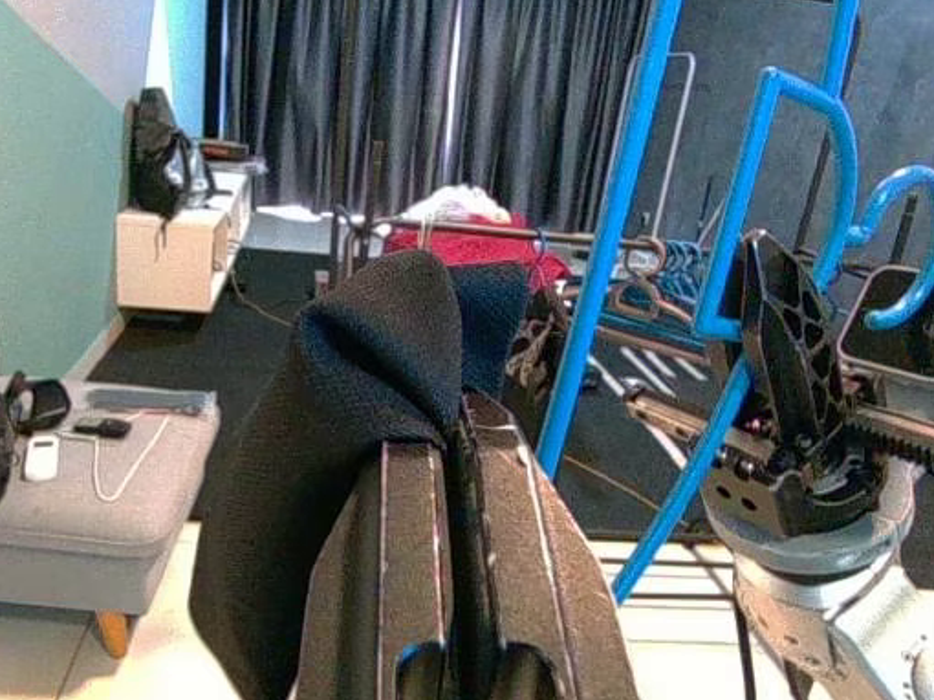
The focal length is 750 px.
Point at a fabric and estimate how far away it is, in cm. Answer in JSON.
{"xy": [383, 356], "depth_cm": 9.8}
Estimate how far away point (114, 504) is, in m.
1.11
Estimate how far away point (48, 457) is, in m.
1.16
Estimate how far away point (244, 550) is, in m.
0.11
